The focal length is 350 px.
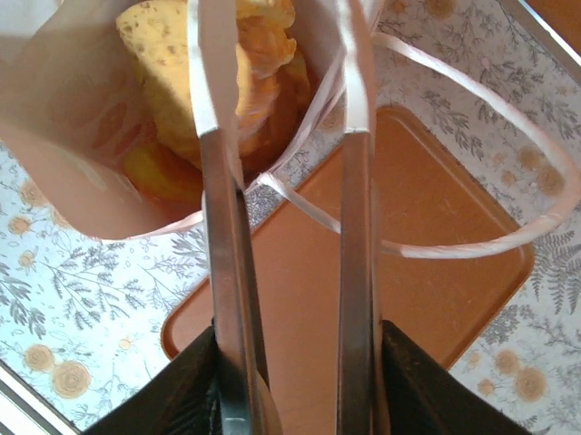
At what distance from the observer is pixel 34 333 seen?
370mm

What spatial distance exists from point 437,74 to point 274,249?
0.289 meters

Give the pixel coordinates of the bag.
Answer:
[73,172]

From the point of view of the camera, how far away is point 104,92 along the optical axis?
24.5cm

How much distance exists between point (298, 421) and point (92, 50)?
39.4 cm

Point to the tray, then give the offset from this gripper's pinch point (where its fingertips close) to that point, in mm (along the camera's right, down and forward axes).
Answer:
(427, 272), offset (155, 28, 314)

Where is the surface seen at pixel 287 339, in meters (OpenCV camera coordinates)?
(-0.005, 0.131, 0.391)

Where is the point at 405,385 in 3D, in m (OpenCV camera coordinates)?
(0.022, 0.032, 0.067)

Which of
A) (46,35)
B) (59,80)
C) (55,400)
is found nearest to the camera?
(46,35)

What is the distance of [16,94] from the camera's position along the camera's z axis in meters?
0.182

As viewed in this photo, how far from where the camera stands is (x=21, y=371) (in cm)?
36.7

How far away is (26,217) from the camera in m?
0.373

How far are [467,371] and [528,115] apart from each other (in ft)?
1.058

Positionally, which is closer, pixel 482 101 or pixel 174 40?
pixel 174 40

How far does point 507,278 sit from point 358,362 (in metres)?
0.422

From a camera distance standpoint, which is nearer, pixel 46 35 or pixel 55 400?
pixel 46 35

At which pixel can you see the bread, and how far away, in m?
(177, 68), 0.213 m

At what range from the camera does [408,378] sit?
65 millimetres

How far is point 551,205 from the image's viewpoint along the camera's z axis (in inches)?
17.12

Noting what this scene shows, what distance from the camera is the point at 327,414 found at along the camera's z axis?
393mm
